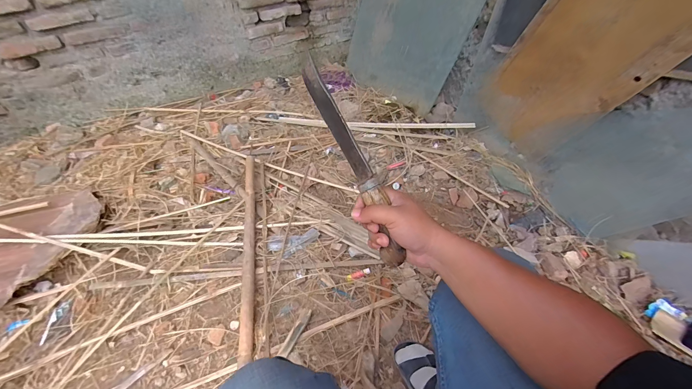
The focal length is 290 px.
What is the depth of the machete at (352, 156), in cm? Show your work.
Edge pixels: (307, 52), (401, 264)
True span ≈ 32.7 cm
Span in the image = √((401 − 307)² + (264 − 52)²) = 232 px
Distance from the camera = focal length × true span ÷ span in the image = 290 × 32.7 ÷ 232 = 40.9 cm
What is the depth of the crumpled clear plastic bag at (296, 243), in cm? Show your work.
Edge pixels: (267, 245), (319, 235)
True span ≈ 18.0 cm
Span in the image = √((319 − 267)² + (245 − 235)²) = 53 px
Distance from the camera = focal length × true span ÷ span in the image = 290 × 18.0 ÷ 53 = 98.5 cm
